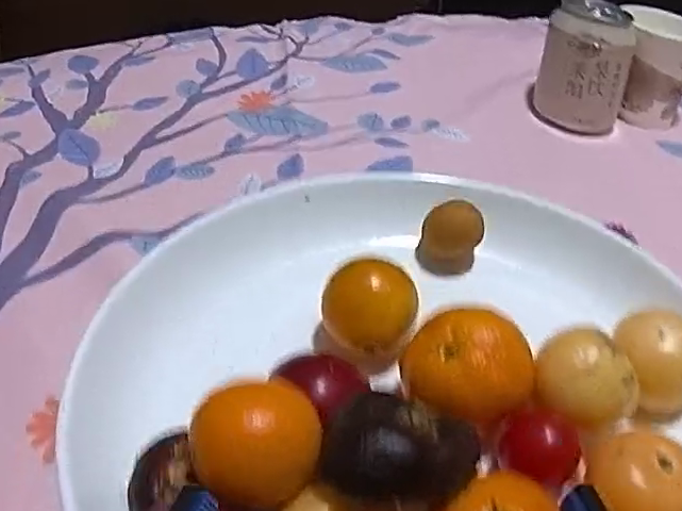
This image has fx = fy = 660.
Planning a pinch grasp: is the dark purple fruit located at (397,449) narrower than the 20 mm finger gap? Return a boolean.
false
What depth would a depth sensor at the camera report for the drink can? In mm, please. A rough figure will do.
The drink can sits about 416 mm away.
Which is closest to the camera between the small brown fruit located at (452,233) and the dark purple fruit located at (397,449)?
The dark purple fruit sits closer.
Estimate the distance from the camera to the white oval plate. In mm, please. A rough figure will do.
Its depth is about 272 mm.
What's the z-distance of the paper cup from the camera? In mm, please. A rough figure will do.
425 mm from the camera.
